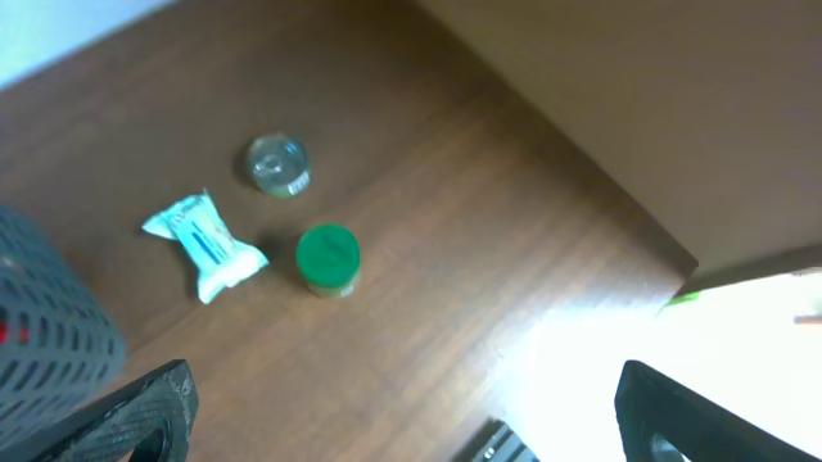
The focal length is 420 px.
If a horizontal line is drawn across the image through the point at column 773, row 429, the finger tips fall above it.
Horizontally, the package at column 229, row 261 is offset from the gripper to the left.
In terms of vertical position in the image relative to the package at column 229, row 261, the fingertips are further down.
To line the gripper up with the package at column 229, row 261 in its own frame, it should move 20 cm to the left and 15 cm down.
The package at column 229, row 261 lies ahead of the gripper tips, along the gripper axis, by 34 cm.
